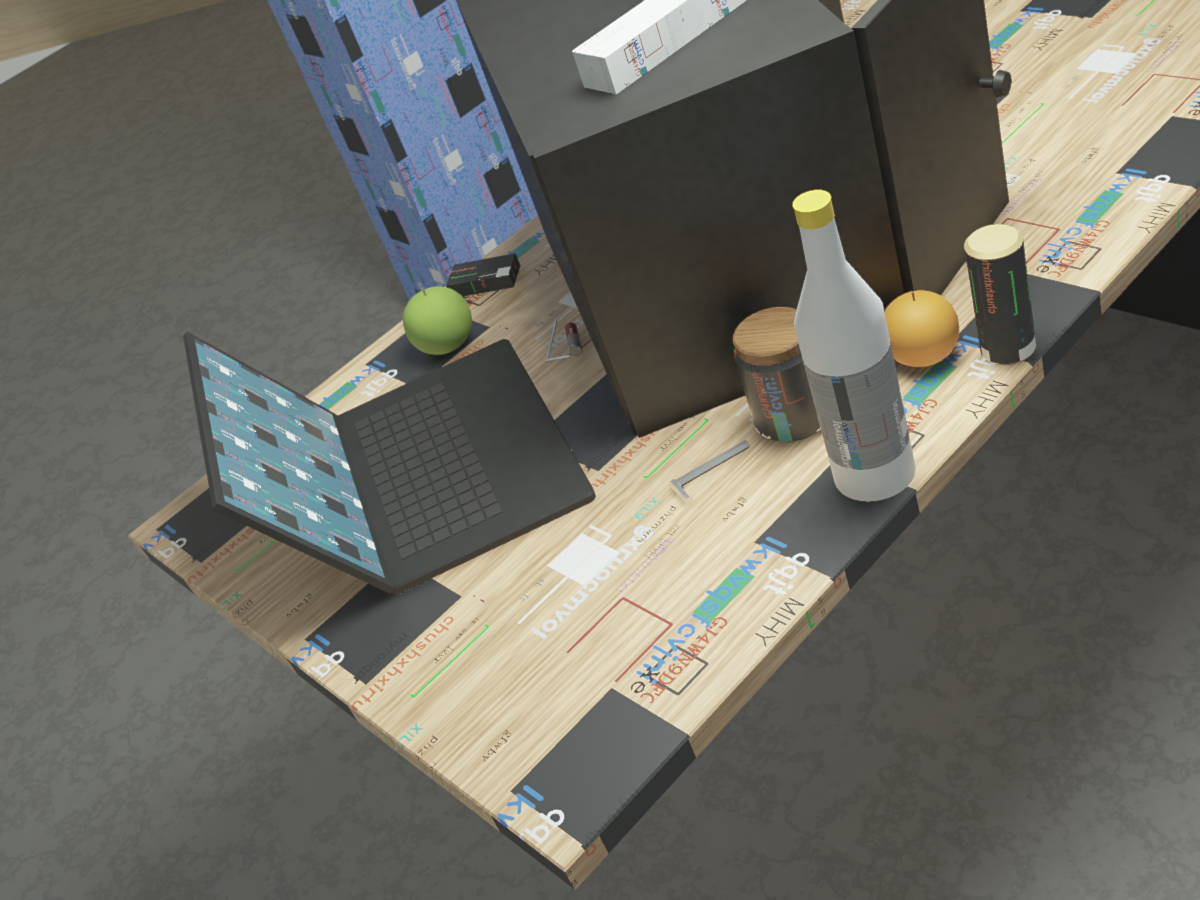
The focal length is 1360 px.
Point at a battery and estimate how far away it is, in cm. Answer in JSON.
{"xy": [573, 339], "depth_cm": 155.8}
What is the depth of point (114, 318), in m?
3.453
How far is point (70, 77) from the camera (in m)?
5.033
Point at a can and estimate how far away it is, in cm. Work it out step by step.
Pixel: (1000, 294)
Edge pixels: (991, 225), (1008, 364)
Size in pixels = √((1008 - 991)² + (364 - 225)²) = 140 px
Real size ≈ 13.9 cm
Depth = focal length · real size / size in pixels = 1360 · 13.9 / 140 = 135.0 cm
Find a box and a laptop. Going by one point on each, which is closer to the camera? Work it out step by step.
Box: pixel (484, 275), depth ≈ 171.1 cm
Laptop: pixel (387, 464), depth ≈ 148.7 cm
Comparison: 148.7 < 171.1
Closer: laptop
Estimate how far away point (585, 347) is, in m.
1.564
